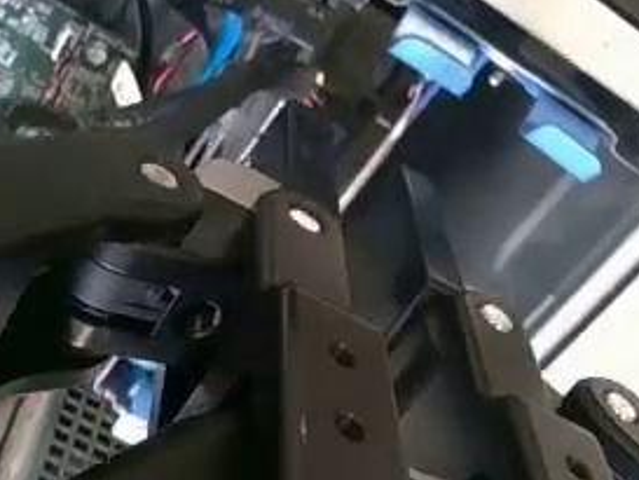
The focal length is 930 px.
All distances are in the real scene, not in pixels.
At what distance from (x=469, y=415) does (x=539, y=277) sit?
0.336 ft

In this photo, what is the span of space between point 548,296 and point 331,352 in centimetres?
11.2

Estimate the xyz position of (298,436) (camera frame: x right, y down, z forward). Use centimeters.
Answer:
(-0.2, 1.7, 8.0)

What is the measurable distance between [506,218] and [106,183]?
145 millimetres

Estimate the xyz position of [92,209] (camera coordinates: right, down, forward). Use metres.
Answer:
(-0.024, -0.003, 0.099)

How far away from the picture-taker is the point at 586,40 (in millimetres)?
158

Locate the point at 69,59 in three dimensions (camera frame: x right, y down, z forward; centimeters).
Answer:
(-8.5, -6.2, 31.4)

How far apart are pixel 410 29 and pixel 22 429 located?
0.20 metres

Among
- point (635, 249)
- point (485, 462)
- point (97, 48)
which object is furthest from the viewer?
point (97, 48)

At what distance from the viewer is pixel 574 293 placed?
189 mm

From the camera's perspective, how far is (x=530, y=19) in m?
0.16

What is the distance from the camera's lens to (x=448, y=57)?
16.7 cm

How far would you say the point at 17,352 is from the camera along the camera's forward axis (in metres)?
0.10

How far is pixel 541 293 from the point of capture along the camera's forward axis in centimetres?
19.9

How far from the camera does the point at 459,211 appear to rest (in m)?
0.25

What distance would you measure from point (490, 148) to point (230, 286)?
15.5cm

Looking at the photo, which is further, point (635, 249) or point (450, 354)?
point (635, 249)

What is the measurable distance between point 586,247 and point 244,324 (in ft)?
0.36

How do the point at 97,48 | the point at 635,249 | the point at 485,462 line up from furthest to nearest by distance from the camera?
the point at 97,48 > the point at 635,249 > the point at 485,462

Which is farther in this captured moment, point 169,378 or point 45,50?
point 45,50

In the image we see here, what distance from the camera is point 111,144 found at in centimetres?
11.3

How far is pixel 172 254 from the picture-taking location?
106 mm
